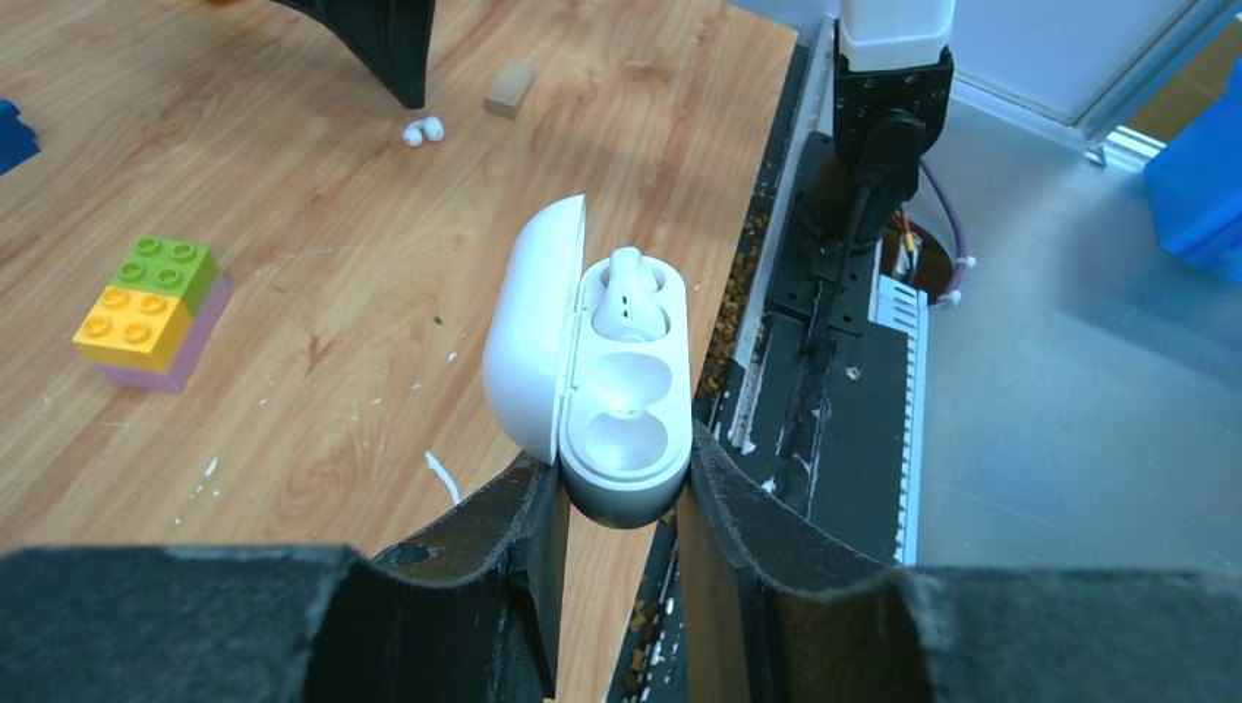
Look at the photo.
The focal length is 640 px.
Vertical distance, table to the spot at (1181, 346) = 0.0 inches
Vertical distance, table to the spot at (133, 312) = 1.5 inches
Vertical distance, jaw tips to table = 7.2 inches
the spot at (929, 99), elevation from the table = 5.3 inches
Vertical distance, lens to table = 12.4 inches
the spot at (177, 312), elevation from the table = 1.3 inches
